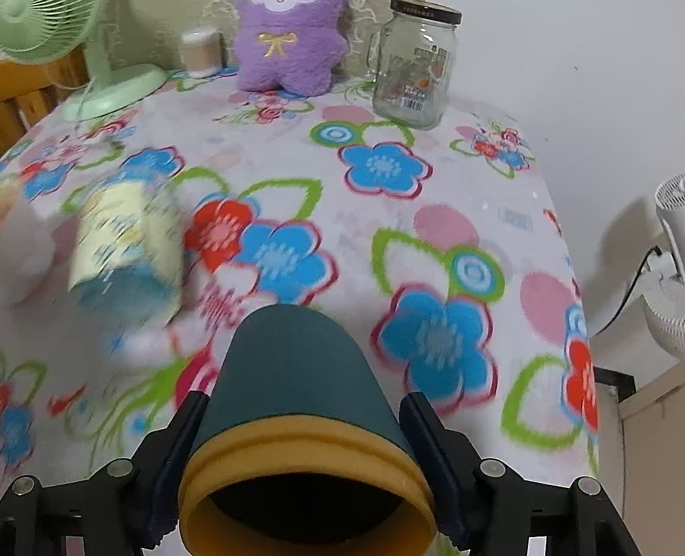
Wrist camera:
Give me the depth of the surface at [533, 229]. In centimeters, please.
27.8 centimeters
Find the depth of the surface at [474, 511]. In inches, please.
2.4 inches
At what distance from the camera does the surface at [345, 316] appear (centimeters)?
20.4 centimeters
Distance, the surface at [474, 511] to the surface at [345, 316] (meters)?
0.149 meters
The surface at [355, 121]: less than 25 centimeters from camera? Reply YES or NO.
NO
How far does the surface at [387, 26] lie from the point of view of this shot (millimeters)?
297 millimeters
